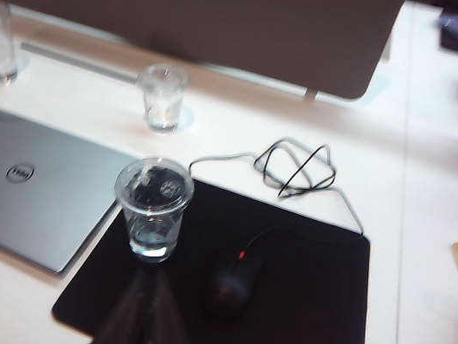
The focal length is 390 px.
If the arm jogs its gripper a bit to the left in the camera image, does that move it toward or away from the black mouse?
Away from
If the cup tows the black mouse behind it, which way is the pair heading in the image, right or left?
Left
